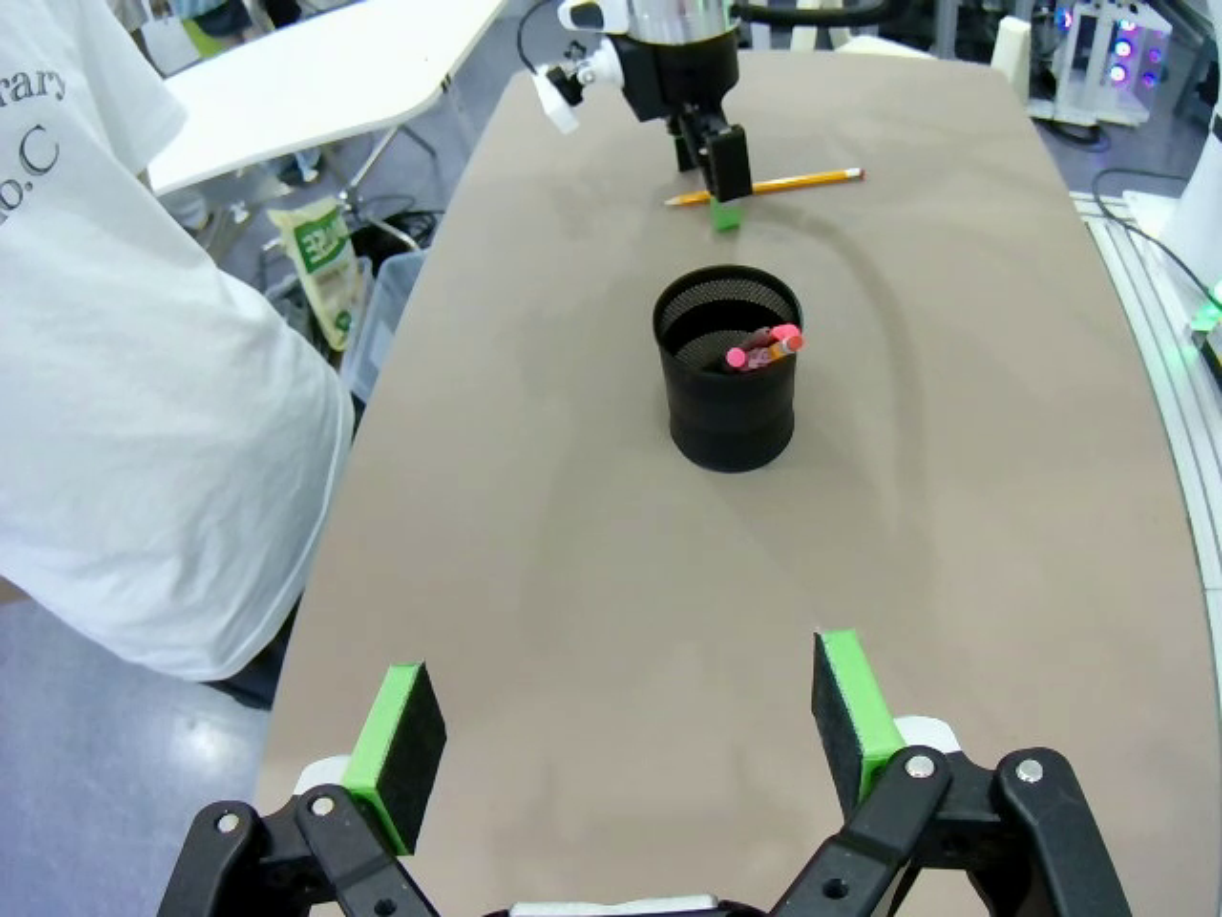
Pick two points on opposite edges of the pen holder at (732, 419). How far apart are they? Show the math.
Real size ≈ 12.5 cm
Edges: (727, 266), (727, 470)
Size in pixels = 470 − 266 = 204 px
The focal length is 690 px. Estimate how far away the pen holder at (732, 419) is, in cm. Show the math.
Depth = focal length × real size / size in pixels = 690 × 12.5 / 204 = 42.3 cm
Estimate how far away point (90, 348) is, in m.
0.372
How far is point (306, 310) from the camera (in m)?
1.729
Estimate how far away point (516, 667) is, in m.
0.393
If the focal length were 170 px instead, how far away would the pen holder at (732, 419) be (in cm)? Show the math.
Depth = focal length × real size / size in pixels = 170 × 12.5 / 204 = 10.4 cm
